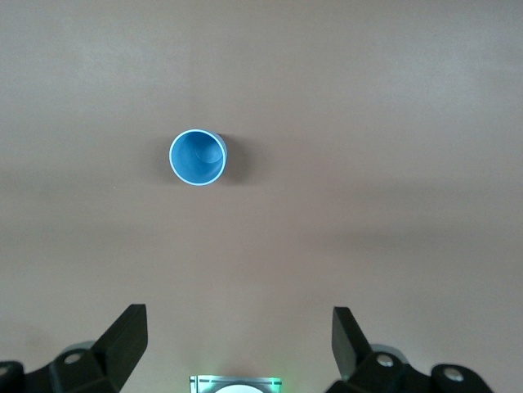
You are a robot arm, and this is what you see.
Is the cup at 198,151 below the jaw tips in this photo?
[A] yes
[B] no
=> [B] no
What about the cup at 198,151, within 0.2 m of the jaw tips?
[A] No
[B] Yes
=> [A] No
